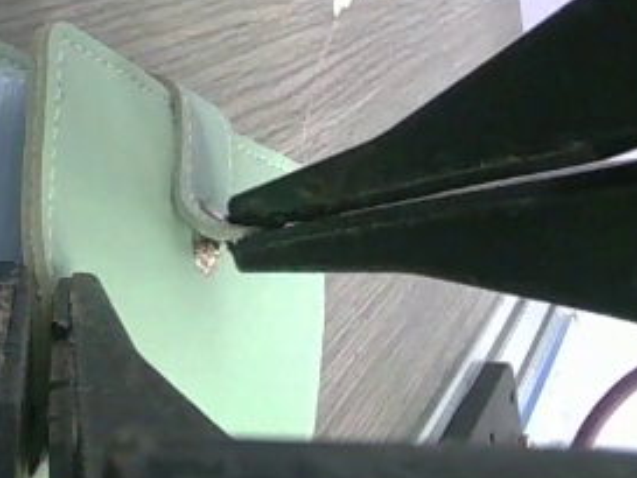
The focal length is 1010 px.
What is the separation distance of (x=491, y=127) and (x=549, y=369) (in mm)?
465

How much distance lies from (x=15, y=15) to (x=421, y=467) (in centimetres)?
15.5

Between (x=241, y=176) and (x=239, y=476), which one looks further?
(x=241, y=176)

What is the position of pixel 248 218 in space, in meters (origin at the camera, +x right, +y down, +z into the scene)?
(-0.012, -0.004, 0.174)

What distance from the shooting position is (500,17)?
0.548 meters

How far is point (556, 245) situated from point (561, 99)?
18 mm

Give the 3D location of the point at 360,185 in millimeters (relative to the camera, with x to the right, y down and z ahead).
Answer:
(5, -8, 154)

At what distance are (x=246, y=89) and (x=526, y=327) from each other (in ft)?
1.032

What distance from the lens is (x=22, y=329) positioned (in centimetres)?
11.4

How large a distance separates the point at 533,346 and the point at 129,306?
1.362 feet

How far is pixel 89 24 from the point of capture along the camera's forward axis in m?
0.195

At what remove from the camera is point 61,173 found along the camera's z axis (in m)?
0.144

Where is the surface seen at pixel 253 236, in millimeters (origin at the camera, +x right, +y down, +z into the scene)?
(-12, 0, 175)

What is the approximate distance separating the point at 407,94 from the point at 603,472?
0.356 m

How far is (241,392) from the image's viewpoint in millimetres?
195

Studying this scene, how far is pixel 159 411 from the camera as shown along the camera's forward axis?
92 millimetres

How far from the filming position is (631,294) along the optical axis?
12.8cm

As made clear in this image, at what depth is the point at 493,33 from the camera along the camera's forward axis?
0.530 meters

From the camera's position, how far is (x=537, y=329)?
1.869 feet
